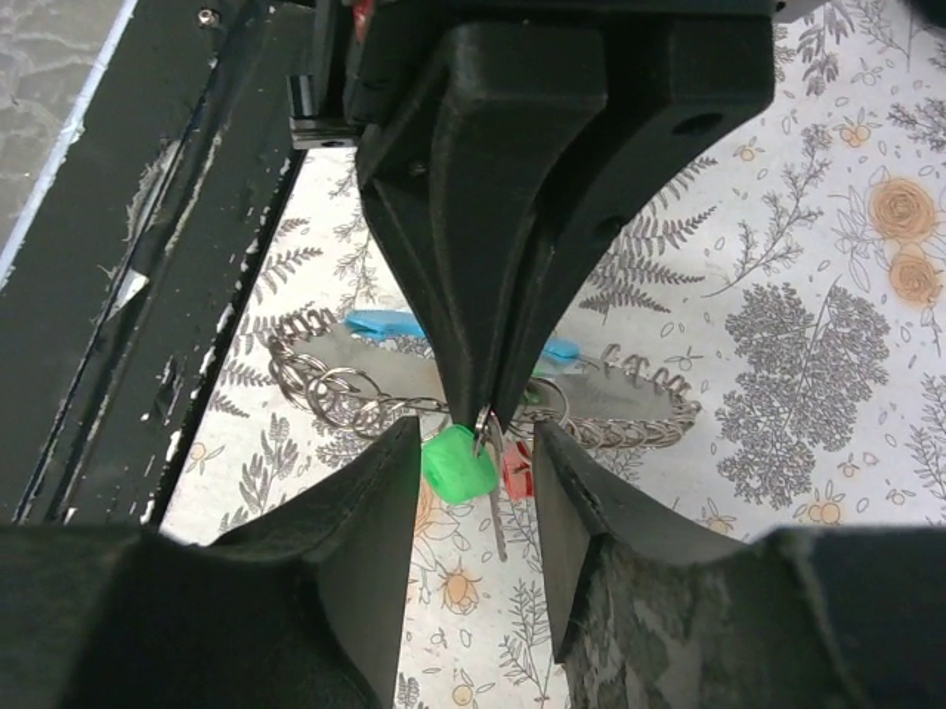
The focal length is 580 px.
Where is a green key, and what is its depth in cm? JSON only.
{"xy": [461, 476], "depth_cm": 16.6}
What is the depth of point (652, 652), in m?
0.058
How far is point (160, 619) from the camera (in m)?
0.037
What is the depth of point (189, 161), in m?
0.324
